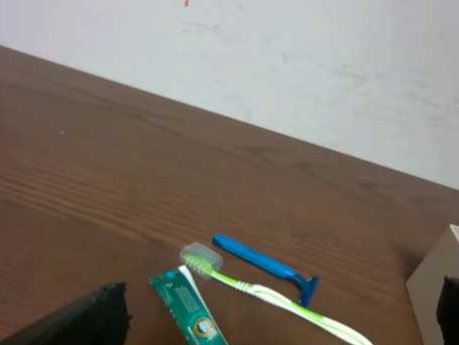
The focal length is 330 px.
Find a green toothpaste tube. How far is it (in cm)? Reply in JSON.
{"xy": [175, 286], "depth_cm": 27.0}
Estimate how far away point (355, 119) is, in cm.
59.4
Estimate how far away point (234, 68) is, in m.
0.566
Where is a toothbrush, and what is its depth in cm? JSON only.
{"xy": [197, 263], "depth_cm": 29.5}
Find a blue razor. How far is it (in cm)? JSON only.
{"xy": [226, 242], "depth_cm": 32.8}
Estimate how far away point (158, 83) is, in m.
0.592
